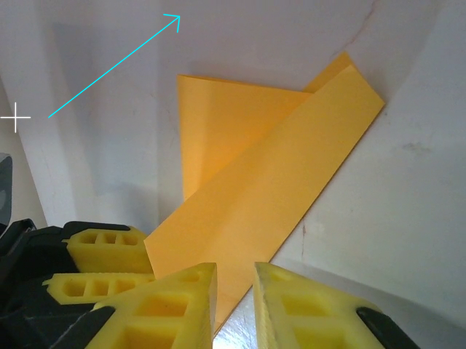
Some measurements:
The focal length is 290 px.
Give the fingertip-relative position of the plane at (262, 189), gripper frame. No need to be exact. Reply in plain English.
Estimate: 10 millimetres to the right, 21 millimetres up and 21 millimetres forward.

